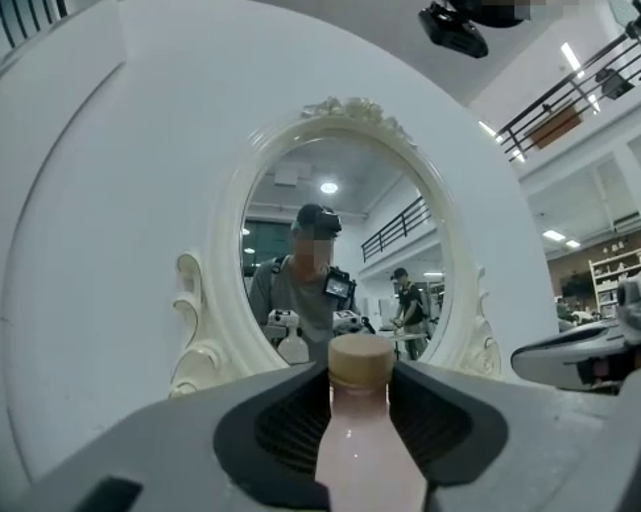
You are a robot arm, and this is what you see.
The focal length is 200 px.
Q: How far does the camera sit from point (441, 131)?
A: 58.7 centimetres
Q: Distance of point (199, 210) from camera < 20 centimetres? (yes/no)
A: no
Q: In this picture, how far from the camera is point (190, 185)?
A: 31.5 centimetres
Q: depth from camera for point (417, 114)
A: 57.2 centimetres
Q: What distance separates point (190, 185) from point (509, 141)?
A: 416.7 centimetres
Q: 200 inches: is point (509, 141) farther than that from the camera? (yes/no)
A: no
